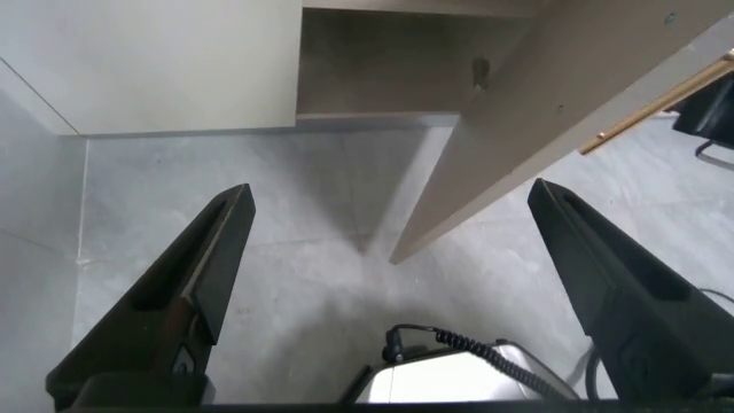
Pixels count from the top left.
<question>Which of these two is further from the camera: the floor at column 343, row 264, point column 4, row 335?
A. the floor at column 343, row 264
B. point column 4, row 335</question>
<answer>A</answer>
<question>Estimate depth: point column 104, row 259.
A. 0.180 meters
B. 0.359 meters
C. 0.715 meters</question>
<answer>C</answer>
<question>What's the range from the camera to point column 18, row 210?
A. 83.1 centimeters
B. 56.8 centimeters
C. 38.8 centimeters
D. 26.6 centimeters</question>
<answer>B</answer>
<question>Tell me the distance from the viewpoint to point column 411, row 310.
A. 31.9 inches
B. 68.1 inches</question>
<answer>A</answer>
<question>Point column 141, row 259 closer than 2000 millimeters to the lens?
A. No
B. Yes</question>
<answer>B</answer>
